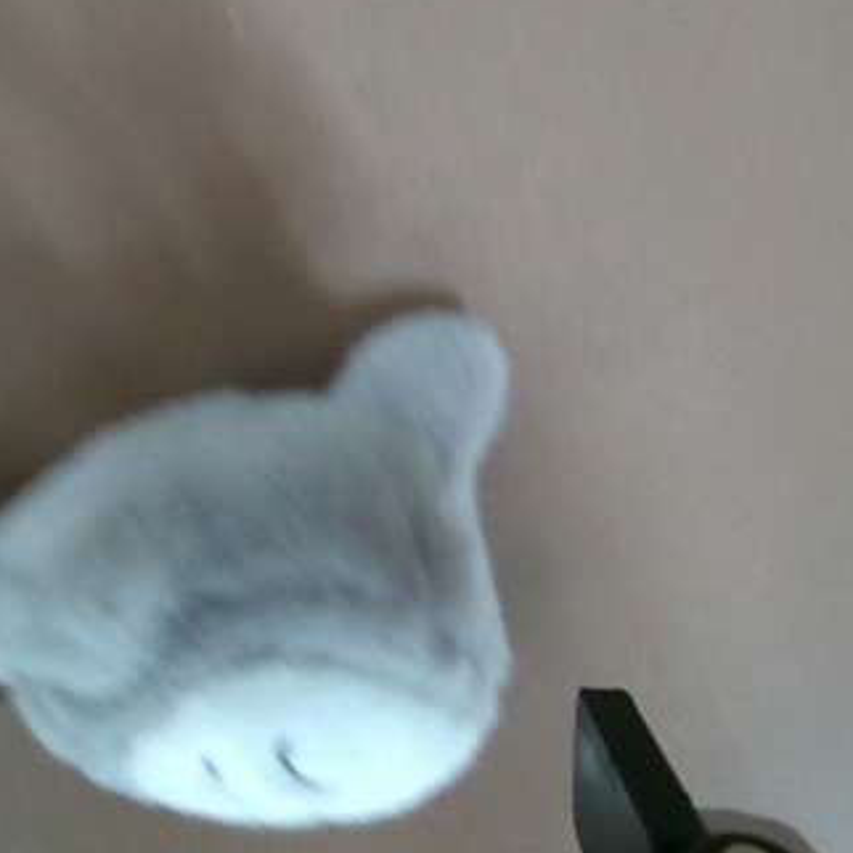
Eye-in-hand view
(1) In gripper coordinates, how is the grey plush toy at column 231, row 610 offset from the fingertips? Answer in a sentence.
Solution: To land the fingertips on the grey plush toy at column 231, row 610, translate the gripper 0.8 cm to the left, 1.7 cm up and 1.6 cm forward.
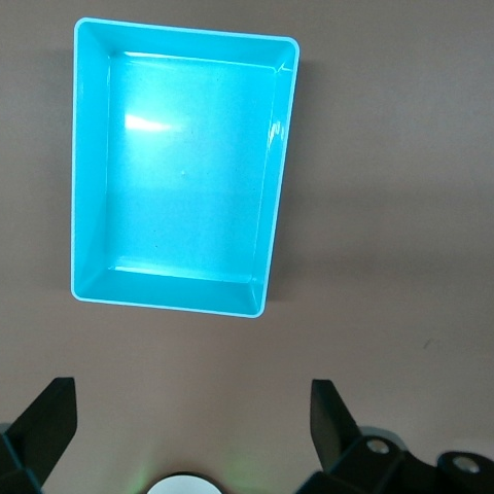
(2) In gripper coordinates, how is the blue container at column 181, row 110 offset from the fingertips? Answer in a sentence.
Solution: To land the fingertips on the blue container at column 181, row 110, translate the gripper 4.0 cm to the left, 21.8 cm up and 39.0 cm forward.
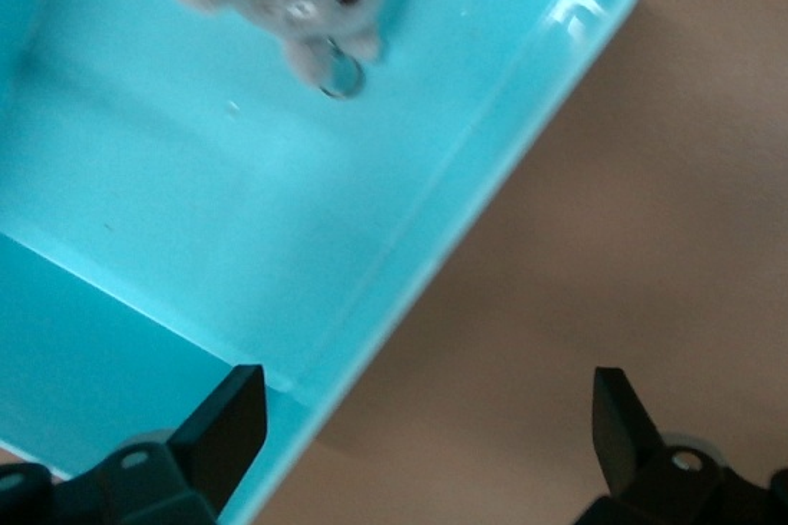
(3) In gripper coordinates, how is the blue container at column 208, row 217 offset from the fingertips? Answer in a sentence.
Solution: To land the fingertips on the blue container at column 208, row 217, translate the gripper 13.6 cm to the left, 3.2 cm up and 15.6 cm forward.
